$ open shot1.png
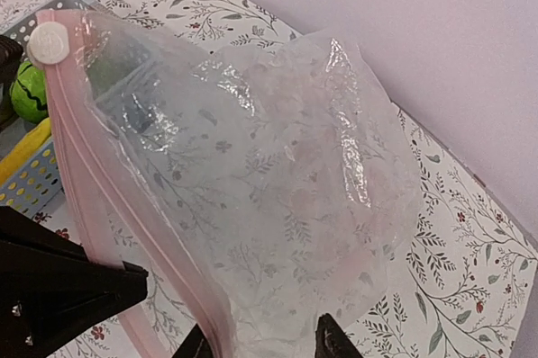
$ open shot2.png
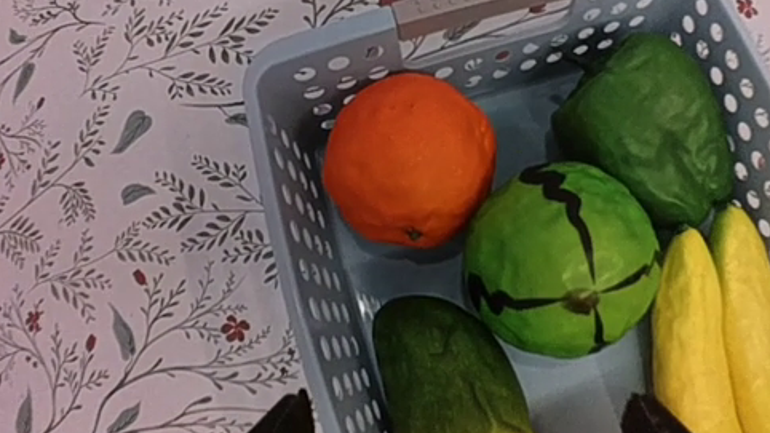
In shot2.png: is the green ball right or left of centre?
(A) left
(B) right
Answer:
(B) right
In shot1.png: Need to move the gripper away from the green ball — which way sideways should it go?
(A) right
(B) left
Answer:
(A) right
